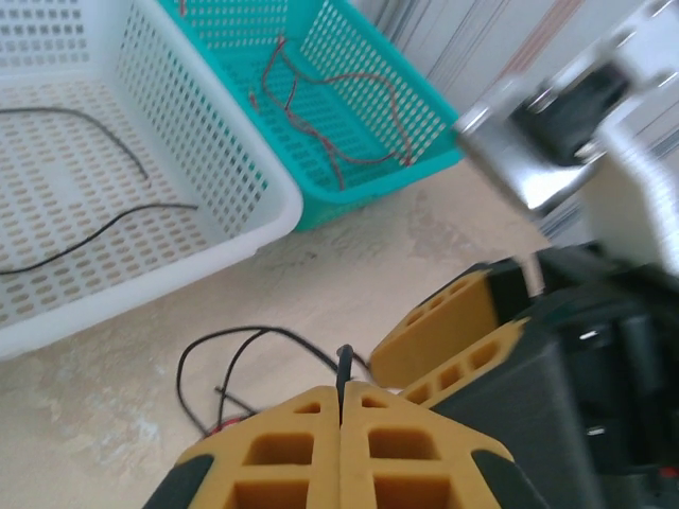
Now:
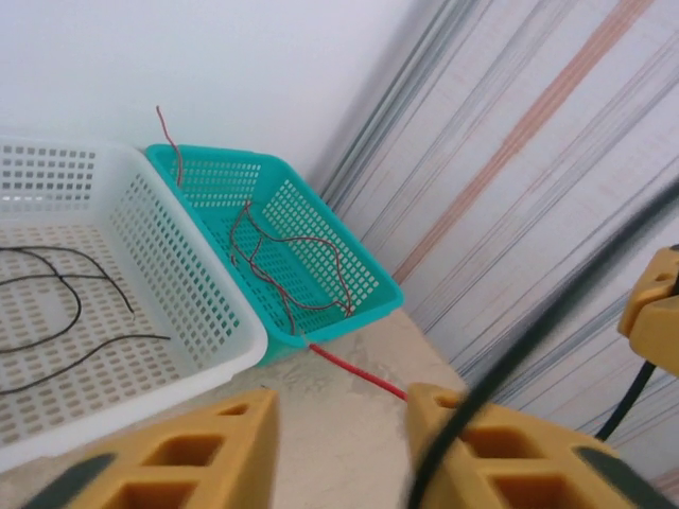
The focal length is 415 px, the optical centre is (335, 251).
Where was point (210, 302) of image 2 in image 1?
[233, 161]
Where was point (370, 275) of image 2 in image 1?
[435, 115]
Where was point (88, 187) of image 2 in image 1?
[80, 29]
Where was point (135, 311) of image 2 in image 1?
[155, 178]
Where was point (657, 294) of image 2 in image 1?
moved
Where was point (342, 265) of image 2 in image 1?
[399, 107]
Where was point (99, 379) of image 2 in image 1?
[120, 255]
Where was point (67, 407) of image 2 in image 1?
[87, 286]
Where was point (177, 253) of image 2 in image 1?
[188, 103]
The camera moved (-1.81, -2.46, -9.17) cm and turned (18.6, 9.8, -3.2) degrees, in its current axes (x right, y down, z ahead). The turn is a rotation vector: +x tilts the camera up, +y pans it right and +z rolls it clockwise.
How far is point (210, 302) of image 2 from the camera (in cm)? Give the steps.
Same point in image 1: (233, 161)
Lens distortion: small
Without the rotation = (233, 161) rotated by (-18.6, -9.8, 3.2) degrees = (158, 288)
Parallax in x = 158 − 210 = -52 px
Pixels from centre = 158 − 335 = -177 px
Depth = (focal length × move right − pixels from centre × move ahead) / parallax = (415 × (-1.81) − (-177) × (-9.17)) / (-52) = (-751.15 − 1623.09) / (-52) = -2374.24 / (-52) = 45.7 cm
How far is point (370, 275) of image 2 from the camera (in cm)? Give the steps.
Same point in image 1: (435, 115)
Lens distortion: small
Without the rotation = (435, 115) rotated by (-18.6, -9.8, 3.2) degrees = (362, 260)
Parallax in y = 260 − 275 = -15 px
Pixels from centre = 260 − 251 = 9 px
Depth = (focal length × move down − pixels from centre × move ahead) / parallax = (415 × (-2.46) − 9 × (-9.17)) / (-15) = (-1020.9 − (-82.53)) / (-15) = -938.37 / (-15) = 62.6 cm
